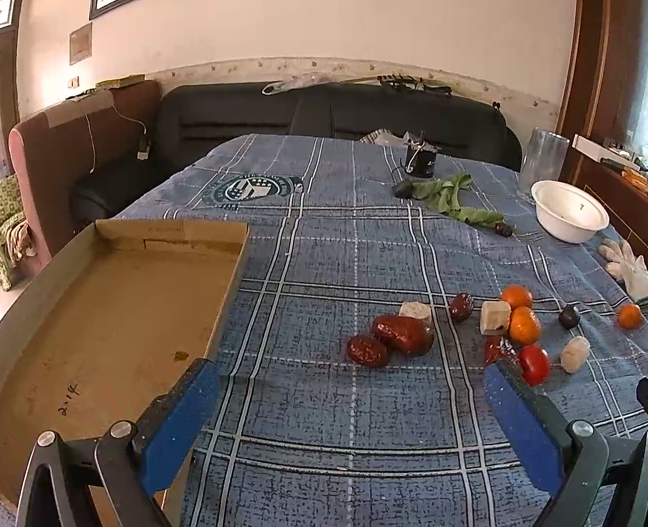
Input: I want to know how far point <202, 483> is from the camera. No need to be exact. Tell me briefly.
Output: Approximately 136 mm.
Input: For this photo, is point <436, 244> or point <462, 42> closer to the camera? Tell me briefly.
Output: Point <436, 244>.
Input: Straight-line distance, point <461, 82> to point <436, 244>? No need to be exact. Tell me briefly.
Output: Around 1363 mm.
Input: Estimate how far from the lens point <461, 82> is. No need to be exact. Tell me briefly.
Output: Close to 1249 mm.
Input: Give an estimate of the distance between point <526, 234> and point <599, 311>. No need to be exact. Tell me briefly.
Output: About 168 mm.
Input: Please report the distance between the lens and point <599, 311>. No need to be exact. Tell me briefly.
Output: About 255 mm.
